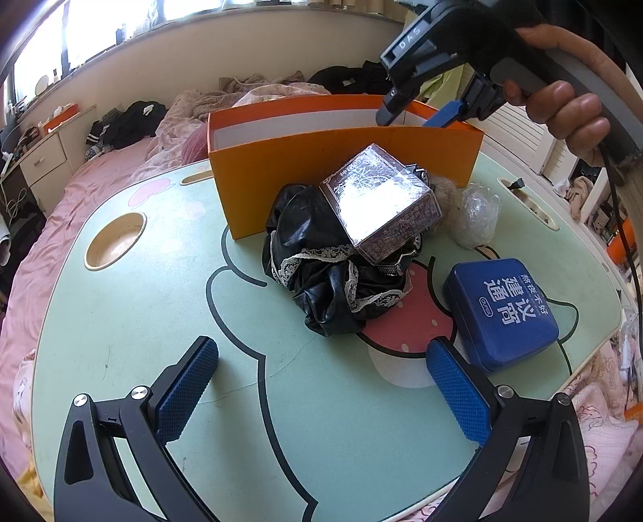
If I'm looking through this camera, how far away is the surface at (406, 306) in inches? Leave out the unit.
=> 5
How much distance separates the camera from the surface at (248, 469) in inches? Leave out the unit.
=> 3
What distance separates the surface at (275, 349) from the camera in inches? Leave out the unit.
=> 5
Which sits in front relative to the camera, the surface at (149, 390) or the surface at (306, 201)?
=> surface at (149, 390)
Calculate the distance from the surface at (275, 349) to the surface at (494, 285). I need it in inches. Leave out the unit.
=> 5
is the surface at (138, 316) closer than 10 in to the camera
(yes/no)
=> Yes.
